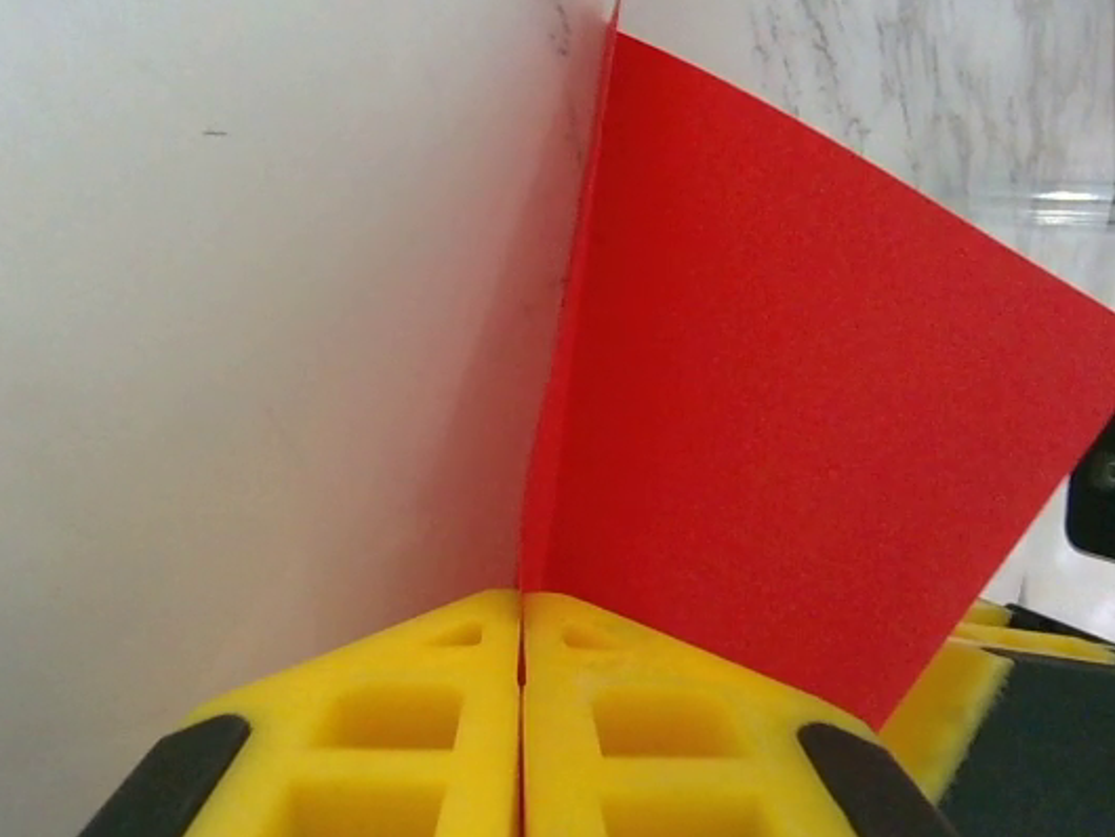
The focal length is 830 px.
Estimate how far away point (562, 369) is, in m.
0.120
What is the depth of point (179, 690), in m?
0.082
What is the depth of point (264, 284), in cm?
8.2
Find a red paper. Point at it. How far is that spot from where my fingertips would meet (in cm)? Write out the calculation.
Where the fingertips would meet: pixel (523, 635), depth ≈ 9.5 cm
Red paper: pixel (823, 398), depth ≈ 11.6 cm
Forward = object depth - fingertip depth = 11.6 - 9.5 = 2.1 cm
Right of the fingertips ≈ 4.2 cm
Down from the fingertips ≈ -2.7 cm
Total distance = √(forward² + right² + down²) = √(2.1² + 4.2² + (-2.7)²) = 5.4 cm
